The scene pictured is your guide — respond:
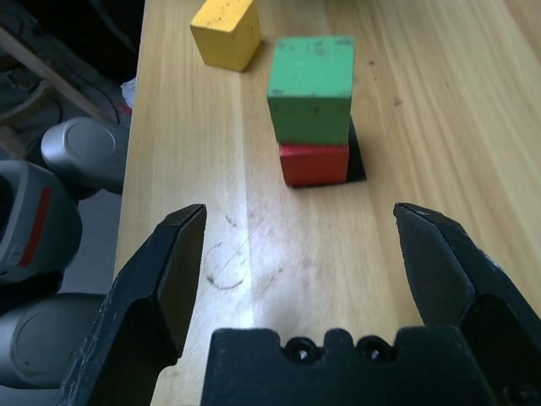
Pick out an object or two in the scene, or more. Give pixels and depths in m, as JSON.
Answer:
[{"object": "green block", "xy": [310, 85], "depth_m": 0.156}]

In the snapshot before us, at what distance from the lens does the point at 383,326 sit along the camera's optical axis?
18.1cm

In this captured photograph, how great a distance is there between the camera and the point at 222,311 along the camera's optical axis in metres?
0.20

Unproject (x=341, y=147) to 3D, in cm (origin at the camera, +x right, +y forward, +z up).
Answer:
(4.2, 18.6, 3.1)

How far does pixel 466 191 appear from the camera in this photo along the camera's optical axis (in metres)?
0.21

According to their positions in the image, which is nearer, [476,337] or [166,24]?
[476,337]

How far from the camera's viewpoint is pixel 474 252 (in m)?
0.09

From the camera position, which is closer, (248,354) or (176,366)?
(248,354)

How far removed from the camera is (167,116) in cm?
27.0

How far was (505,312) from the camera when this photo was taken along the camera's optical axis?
0.237ft

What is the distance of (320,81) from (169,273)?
4.51 inches

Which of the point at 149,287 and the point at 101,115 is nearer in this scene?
the point at 149,287

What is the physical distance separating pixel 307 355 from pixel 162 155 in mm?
220

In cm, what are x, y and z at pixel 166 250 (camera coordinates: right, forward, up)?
(-2.8, 9.2, -1.3)

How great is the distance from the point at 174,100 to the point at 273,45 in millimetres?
98

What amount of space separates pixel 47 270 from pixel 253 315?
30.9cm

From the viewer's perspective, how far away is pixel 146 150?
10.19 inches

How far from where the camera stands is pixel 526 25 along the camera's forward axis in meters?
0.26
